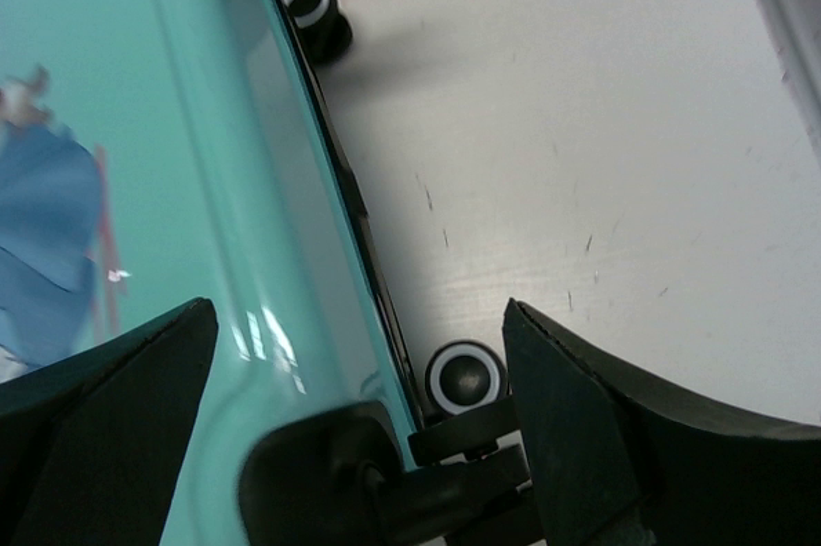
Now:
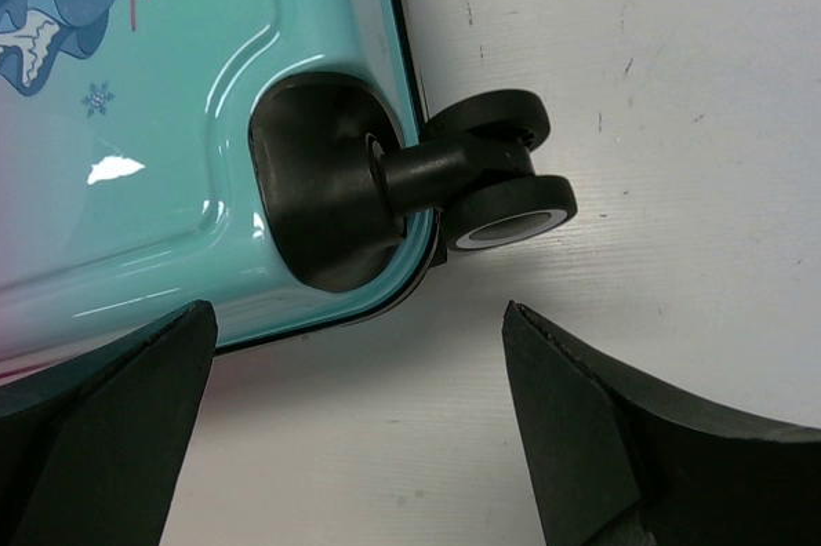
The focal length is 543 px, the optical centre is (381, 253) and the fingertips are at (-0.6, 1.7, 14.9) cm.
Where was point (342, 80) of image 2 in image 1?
[330, 418]
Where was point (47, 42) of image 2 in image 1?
[8, 380]
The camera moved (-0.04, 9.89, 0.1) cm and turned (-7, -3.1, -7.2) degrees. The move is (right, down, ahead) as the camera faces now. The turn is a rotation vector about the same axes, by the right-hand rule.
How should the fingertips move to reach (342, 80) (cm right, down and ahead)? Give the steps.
Same point in image 1: (330, 418)
Lens distortion: small
With the camera's turn undone = (330, 418) rotated by (7, 3.1, 7.2) degrees = (345, 342)
Disparity in y = 342 - 80 = 262 px
Pixels from centre = 342 - 253 = 89 px
Depth = (focal length · move down - pixels from centre · move ahead) / disparity = (543 · 9.89 - 89 · 0.1) / 262 = (5370.27 - 8.9) / 262 = 5361.37 / 262 = 20.5 cm
Right of the camera = (x - centre x) · depth / focal length = (342 - 381) · 20.5 / 543 = -1.5 cm
Down from the camera = (y - centre y) · depth / focal length = (80 - 253) · 20.5 / 543 = -6.5 cm
From the fingertips = (right, down, depth) - fingertips = (-1.5, -6.5, 20.5) - (-0.6, 1.7, 14.9) = (-0.9, -8.2, 5.6) cm
Between the fingers? no
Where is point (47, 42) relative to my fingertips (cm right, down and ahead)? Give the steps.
Same point in image 1: (8, 380)
Lens distortion: small
With the camera's turn undone = (8, 380) rotated by (7, 3.1, 7.2) degrees = (47, 265)
Disparity in y = 265 - 42 = 223 px
Pixels from centre = 265 - 253 = 12 px
Depth = (focal length · move down - pixels from centre · move ahead) / disparity = (543 · 9.89 - 12 · 0.1) / 223 = (5370.27 - 1.2) / 223 = 5369.07 / 223 = 24.1 cm
Right of the camera ≈ -15.1 cm
Down from the camera ≈ -9.6 cm
From the fingertips = (right, down, depth) - fingertips = (-15.1, -9.6, 24.1) - (-0.6, 1.7, 14.9) = (-14.5, -11.3, 9.2) cm
Between the fingers? no
